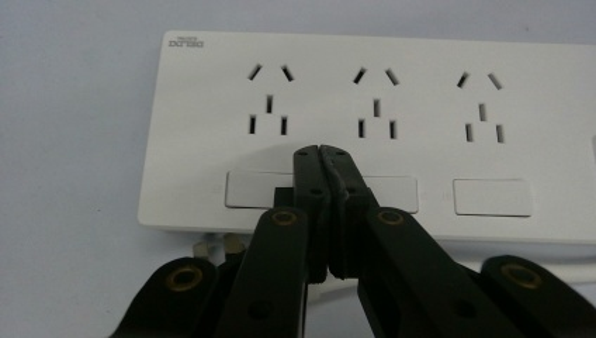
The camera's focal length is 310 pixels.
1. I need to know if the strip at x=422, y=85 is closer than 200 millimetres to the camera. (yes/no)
Yes.
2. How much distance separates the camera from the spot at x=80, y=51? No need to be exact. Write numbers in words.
One hundred fifty-six millimetres.
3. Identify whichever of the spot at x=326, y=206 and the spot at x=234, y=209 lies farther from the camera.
The spot at x=234, y=209.
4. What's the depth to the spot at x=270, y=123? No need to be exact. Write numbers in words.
One hundred twenty-three millimetres.
